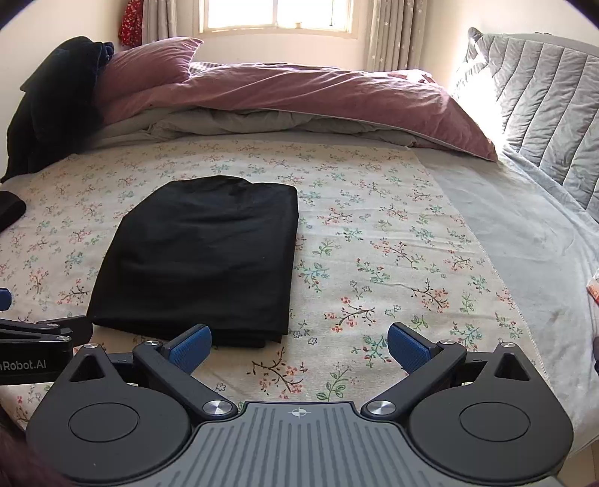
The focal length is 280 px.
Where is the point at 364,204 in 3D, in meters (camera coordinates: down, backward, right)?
(-0.098, -0.496, 0.116)

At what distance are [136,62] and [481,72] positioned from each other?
1603mm

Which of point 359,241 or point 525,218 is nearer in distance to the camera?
point 359,241

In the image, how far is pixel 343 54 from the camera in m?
2.017

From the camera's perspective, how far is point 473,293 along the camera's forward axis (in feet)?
1.129

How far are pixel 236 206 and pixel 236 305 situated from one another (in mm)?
181

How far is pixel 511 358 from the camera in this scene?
6.9cm

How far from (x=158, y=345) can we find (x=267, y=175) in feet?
1.695

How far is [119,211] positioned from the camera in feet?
1.455

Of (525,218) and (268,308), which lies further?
(525,218)

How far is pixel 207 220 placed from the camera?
15.07 inches

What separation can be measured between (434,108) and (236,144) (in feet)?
2.152

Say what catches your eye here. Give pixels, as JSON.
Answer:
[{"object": "grey quilted headboard", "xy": [542, 112]}]

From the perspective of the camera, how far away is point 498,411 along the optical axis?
47 millimetres

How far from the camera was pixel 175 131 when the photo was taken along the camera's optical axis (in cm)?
73.6

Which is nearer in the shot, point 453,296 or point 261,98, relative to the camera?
point 453,296

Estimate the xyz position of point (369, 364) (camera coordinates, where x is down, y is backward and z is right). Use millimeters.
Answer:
(109, -263, 69)

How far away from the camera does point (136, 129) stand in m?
0.719
